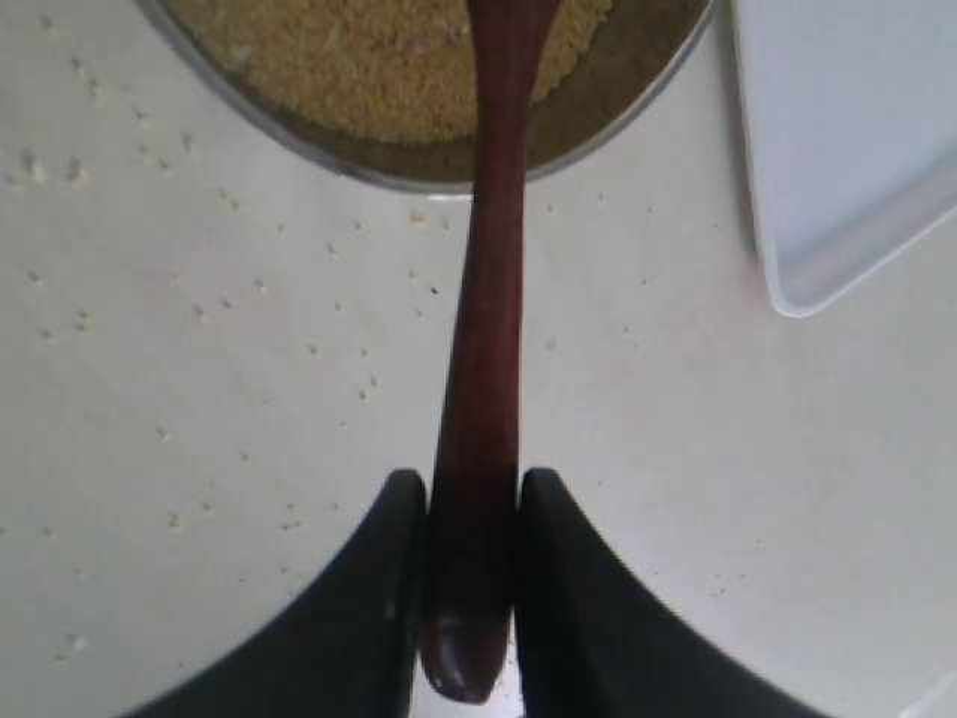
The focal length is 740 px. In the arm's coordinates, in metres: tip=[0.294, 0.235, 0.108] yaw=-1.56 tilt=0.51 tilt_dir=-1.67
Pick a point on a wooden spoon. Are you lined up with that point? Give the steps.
Wooden spoon: at (476, 462)
Where the gripper would land: (275, 294)
Offset right in the image ~ -0.004 m
Offset up in the image ~ 0.017 m (measured in the arm's xy plane; from this camera angle, the point appears below the landing spot)
Image right, in the arm's axes = (cos(yaw), sin(yaw)) = (cos(-1.56), sin(-1.56)) = (0.011, -1.000)
Image up, in the arm's axes = (-sin(yaw), cos(yaw)) = (1.000, 0.011)
Move = offset right * image right + offset up * image up = -0.004 * (0.011, -1.000) + 0.017 * (1.000, 0.011) = (0.017, 0.004) m
New position = tip + move = (0.294, 0.235) + (0.017, 0.004) = (0.311, 0.239) m
Length of the move = sqrt(0.017**2 + 0.004**2) = 0.017 m
Lined up (within 0.02 m)? 0.017 < 0.02, so yes
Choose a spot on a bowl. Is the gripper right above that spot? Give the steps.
Bowl: at (619, 75)
Where the gripper would land: (275, 294)
Offset right in the image ~ 0.070 m
Offset up in the image ~ 0.063 m
Image right, in the arm's axes = (cos(yaw), sin(yaw)) = (cos(-1.56), sin(-1.56)) = (0.011, -1.000)
Image up, in the arm's axes = (-sin(yaw), cos(yaw)) = (1.000, 0.011)
Move = offset right * image right + offset up * image up = 0.070 * (0.011, -1.000) + 0.063 * (1.000, 0.011) = (0.064, -0.069) m
New position = tip + move = (0.294, 0.235) + (0.064, -0.069) = (0.358, 0.166) m
Length of the move = sqrt(0.064**2 + (-0.069)**2) = 0.094 m
Lined up (within 0.02 m)? 0.094 >= 0.02, so no
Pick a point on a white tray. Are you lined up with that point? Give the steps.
White tray: at (848, 81)
Where the gripper would land: (275, 294)
Offset right in the image ~ 0.233 m
Offset up in the image ~ 0.053 m
Image right, in the arm's axes = (cos(yaw), sin(yaw)) = (cos(-1.56), sin(-1.56)) = (0.011, -1.000)
Image up, in the arm's axes = (-sin(yaw), cos(yaw)) = (1.000, 0.011)
Move = offset right * image right + offset up * image up = 0.233 * (0.011, -1.000) + 0.053 * (1.000, 0.011) = (0.056, -0.232) m
New position = tip + move = (0.294, 0.235) + (0.056, -0.232) = (0.350, 0.003) m
Length of the move = sqrt(0.056**2 + (-0.232)**2) = 0.239 m
Lined up (within 0.02 m)? 0.239 >= 0.02, so no
